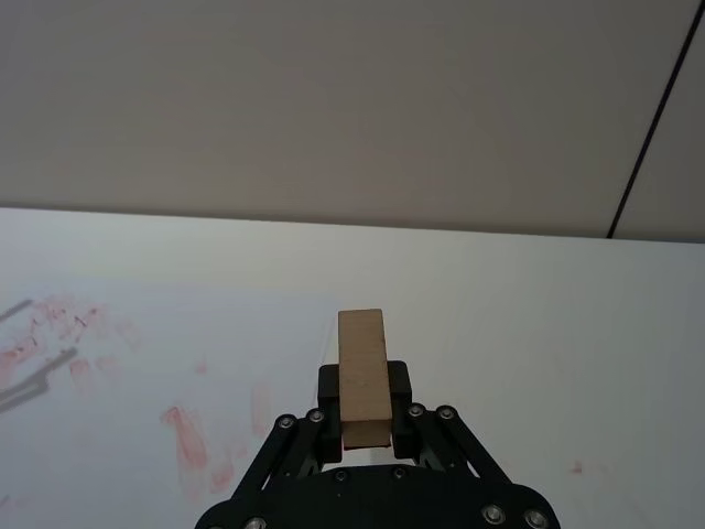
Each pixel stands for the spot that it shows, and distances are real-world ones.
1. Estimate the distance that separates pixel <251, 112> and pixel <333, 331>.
~20.7 cm.
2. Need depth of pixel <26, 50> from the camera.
~36.8 cm.
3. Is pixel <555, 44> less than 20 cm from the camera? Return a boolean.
False
